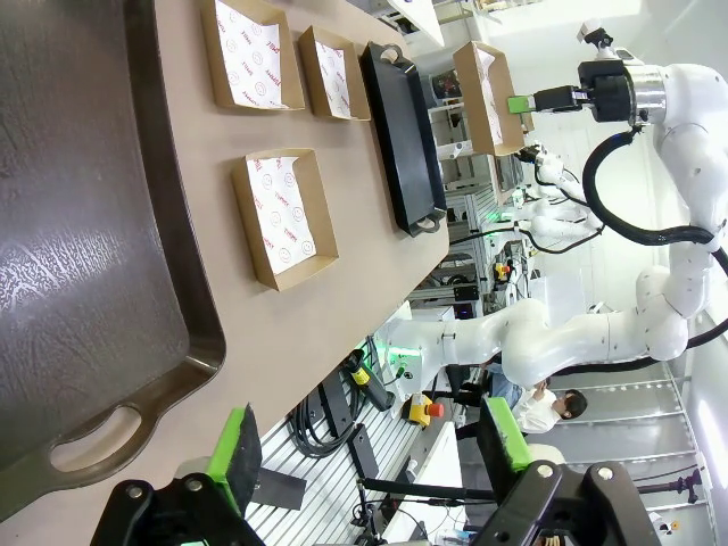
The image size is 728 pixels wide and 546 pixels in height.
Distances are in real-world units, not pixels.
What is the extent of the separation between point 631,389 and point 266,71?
171.35 inches

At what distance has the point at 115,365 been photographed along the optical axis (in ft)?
0.888

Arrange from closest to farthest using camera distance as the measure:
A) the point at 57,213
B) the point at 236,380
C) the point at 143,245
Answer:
the point at 57,213 → the point at 143,245 → the point at 236,380

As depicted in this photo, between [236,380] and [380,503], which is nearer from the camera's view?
[236,380]

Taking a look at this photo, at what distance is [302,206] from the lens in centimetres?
51.0

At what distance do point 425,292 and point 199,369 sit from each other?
7.597 ft

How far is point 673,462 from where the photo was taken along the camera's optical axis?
8.303ft

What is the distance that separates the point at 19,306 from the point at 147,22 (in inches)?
10.16

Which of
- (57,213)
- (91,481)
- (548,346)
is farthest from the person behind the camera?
(548,346)

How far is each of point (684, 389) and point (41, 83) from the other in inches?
185.84

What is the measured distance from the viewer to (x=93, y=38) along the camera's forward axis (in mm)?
249

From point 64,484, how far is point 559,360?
854mm

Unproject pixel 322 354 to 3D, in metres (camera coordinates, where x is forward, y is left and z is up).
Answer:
(0.524, 0.053, -0.098)

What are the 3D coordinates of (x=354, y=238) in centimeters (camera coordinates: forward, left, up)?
(62.1, 1.4, 6.1)

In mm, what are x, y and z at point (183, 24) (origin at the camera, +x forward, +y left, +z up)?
(340, 186, 263)

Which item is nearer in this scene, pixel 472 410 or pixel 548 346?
pixel 548 346

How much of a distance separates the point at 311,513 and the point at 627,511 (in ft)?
2.459

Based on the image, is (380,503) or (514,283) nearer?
(380,503)

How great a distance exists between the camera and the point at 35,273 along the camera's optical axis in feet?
0.715

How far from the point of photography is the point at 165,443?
0.302m

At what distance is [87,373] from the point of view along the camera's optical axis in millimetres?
248

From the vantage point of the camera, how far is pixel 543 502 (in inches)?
3.07

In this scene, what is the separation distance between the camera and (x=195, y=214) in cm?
35.9
